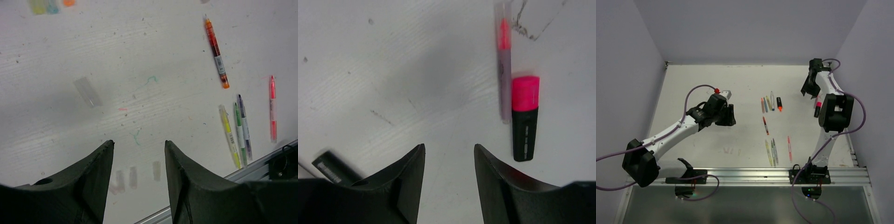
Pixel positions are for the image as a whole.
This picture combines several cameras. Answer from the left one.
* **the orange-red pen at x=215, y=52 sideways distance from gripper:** Right by 11 cm
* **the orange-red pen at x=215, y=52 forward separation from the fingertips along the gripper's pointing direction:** 18 cm
